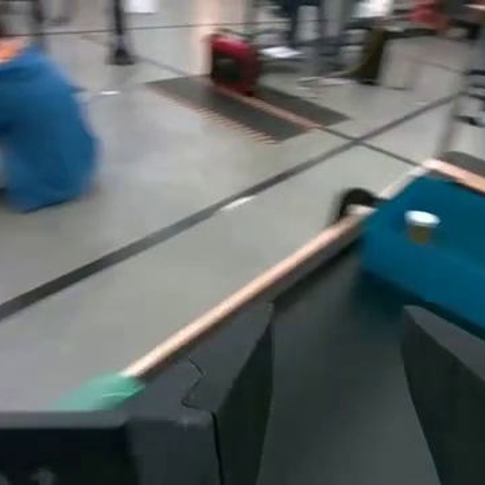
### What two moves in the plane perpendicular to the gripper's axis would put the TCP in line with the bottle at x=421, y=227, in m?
0.136 metres right, then 0.104 metres down

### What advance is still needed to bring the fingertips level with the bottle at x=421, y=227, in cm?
41.5 centimetres

